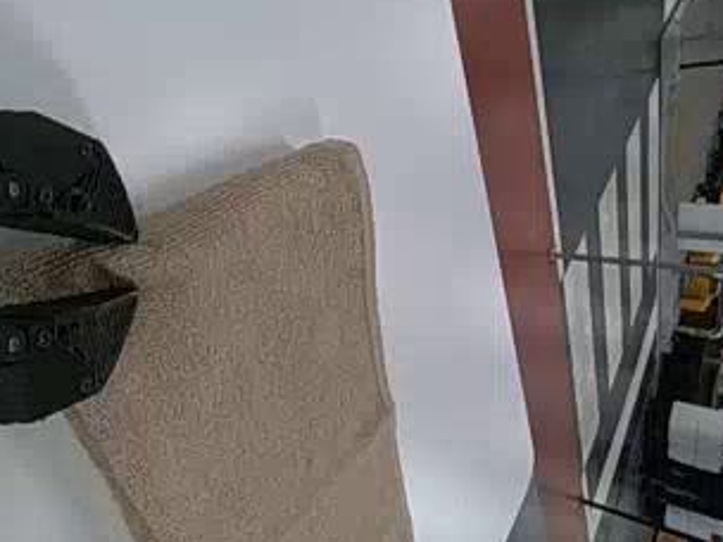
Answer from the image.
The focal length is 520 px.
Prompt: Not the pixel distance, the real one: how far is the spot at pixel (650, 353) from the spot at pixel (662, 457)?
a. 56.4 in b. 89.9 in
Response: a

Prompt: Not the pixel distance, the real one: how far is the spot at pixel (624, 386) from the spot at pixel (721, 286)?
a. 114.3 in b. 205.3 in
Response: a

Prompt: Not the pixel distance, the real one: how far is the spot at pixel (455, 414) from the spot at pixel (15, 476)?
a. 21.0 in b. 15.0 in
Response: b

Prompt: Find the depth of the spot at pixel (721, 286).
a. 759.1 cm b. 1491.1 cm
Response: a

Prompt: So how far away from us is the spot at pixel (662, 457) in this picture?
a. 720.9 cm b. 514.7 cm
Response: a

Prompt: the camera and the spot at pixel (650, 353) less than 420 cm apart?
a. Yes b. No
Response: b

